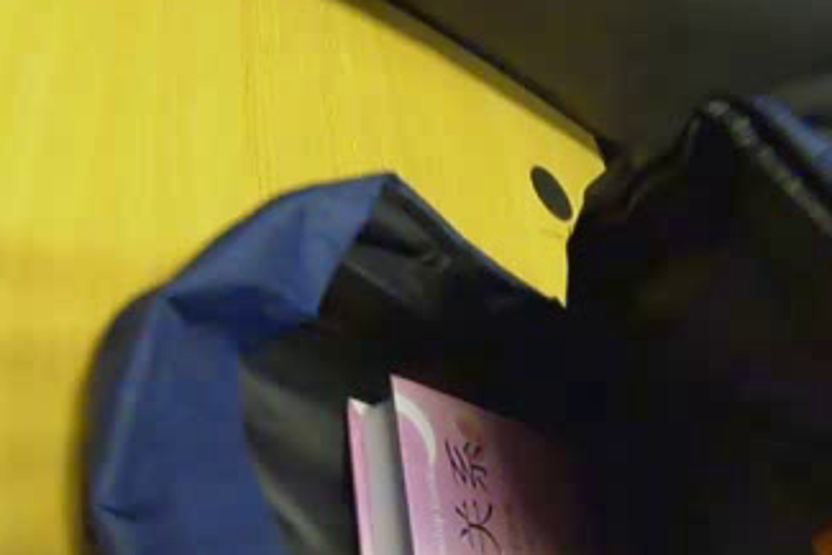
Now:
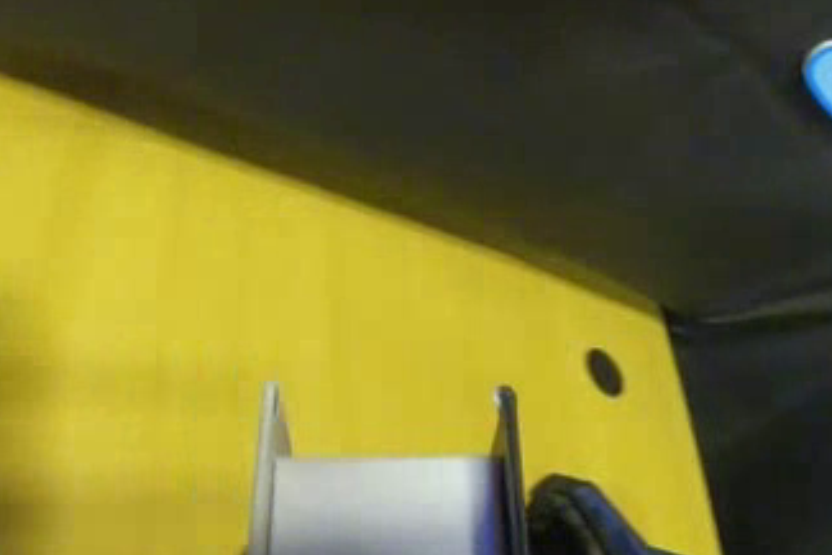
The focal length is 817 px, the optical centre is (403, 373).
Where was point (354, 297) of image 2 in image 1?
[267, 60]
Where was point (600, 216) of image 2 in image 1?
[556, 9]
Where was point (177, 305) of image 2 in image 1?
[48, 26]
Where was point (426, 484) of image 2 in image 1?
moved
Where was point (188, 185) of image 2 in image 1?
out of view
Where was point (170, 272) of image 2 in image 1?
out of view
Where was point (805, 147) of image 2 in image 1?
out of view
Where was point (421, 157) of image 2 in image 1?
out of view
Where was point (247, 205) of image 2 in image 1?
out of view
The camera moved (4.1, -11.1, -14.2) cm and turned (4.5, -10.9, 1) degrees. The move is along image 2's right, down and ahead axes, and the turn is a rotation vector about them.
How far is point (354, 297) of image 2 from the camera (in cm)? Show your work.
Same point in image 1: (267, 60)
Lens distortion: too large to triangulate
Depth ~ 62.0 cm
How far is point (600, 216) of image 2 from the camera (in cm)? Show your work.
Same point in image 1: (556, 9)
Lens distortion: too large to triangulate
Depth ~ 67.2 cm
